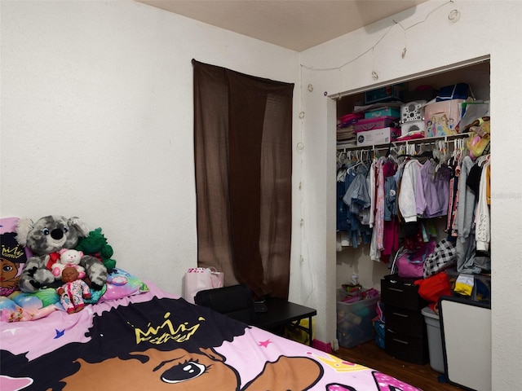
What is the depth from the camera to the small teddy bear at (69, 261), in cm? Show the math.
Edges: (51, 269), (84, 269)
Real span across the line of sight ≈ 18.8 cm
Span in the image = 84 − 51 = 33 px
Focal length ≈ 410 px
Depth = focal length × real span / span in the image = 410 × 18.8 / 33 = 233.6 cm
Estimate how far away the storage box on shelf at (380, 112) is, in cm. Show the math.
Edges: (364, 113), (400, 112)
Real span across the line of sight ≈ 33.8 cm
Span in the image = √((400 − 364)² + (113 − 112)²) = 36 px
Depth = focal length × real span / span in the image = 410 × 33.8 / 36 = 384.9 cm
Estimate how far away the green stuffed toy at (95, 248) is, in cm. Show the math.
Edges: (78, 238), (115, 266)
Real span across the line of sight ≈ 27.8 cm
Span in the image = √((115 − 78)² + (266 − 238)²) = 46 px
Depth = focal length × real span / span in the image = 410 × 27.8 / 46 = 247.8 cm
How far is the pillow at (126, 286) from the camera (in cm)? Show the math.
Edges: (100, 300), (148, 288)
Real span across the line of sight ≈ 29.3 cm
Span in the image = √((148 − 100)² + (300 − 288)²) = 49 px
Depth = focal length × real span / span in the image = 410 × 29.3 / 49 = 245.2 cm
